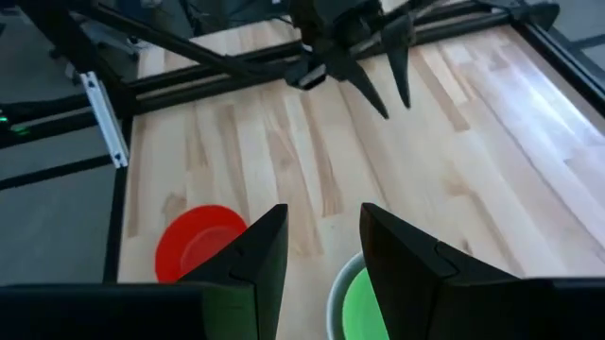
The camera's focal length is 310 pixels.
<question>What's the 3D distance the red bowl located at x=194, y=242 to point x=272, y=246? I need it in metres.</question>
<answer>About 0.379 m, straight-line.</answer>
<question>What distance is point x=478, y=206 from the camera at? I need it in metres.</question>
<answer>0.405 m.</answer>
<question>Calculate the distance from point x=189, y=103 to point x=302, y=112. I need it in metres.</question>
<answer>Roughly 0.211 m in a straight line.</answer>
